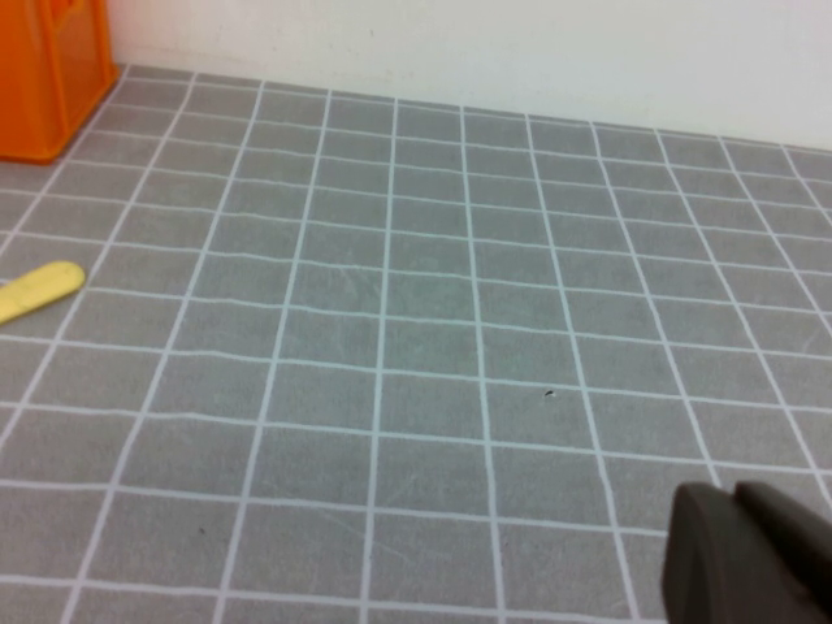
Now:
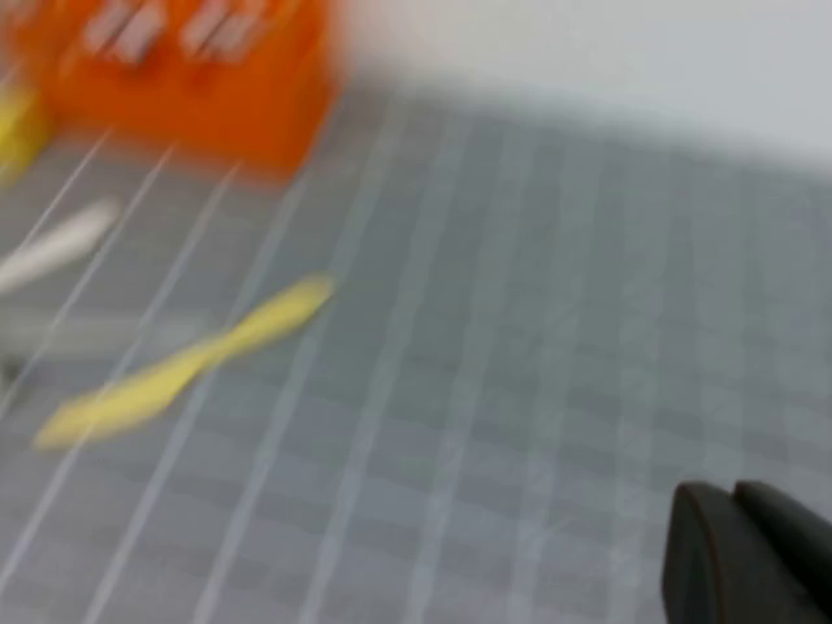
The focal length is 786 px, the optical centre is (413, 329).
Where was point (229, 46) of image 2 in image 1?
out of view
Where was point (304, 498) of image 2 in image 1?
[42, 514]
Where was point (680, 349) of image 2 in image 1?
[501, 296]
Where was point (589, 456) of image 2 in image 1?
[423, 408]
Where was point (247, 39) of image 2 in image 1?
out of view
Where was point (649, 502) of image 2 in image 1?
[502, 443]
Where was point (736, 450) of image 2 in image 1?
[584, 378]
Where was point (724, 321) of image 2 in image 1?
[541, 269]
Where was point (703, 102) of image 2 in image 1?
[474, 96]
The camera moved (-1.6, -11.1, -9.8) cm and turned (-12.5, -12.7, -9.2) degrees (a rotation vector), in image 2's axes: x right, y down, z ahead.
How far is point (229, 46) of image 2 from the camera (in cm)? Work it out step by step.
In image 1: out of view, so can't triangulate
Estimated depth ≈ 50.9 cm
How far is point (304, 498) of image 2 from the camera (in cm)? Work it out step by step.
In image 1: (42, 514)
Lens distortion: small
Without the rotation = (42, 514) rotated by (12.5, 12.7, 9.2) degrees = (234, 290)
Disparity in y = 290 - 498 = -208 px
Pixels from centre = 290 - 329 = -39 px
Depth = (focal length × move down - pixels from centre × move ahead) / disparity = (786 × (-11.1) - (-39) × (-9.8)) / (-208) = (-8724.6 - 382.2) / (-208) = -9106.8 / (-208) = 43.8 cm
